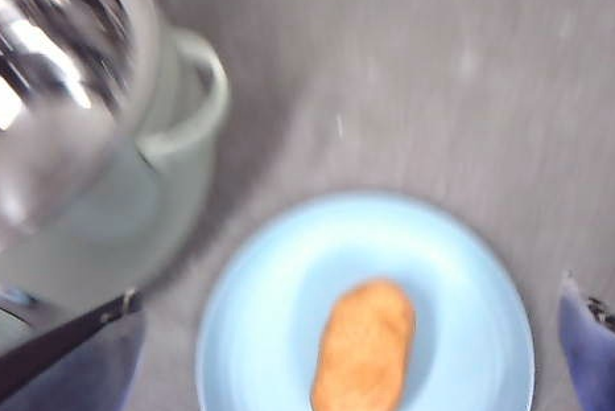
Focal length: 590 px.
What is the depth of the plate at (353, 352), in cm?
35.4
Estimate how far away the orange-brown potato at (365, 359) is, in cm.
32.6
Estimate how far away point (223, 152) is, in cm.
44.7
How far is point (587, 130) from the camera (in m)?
0.444
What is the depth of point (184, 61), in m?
0.340
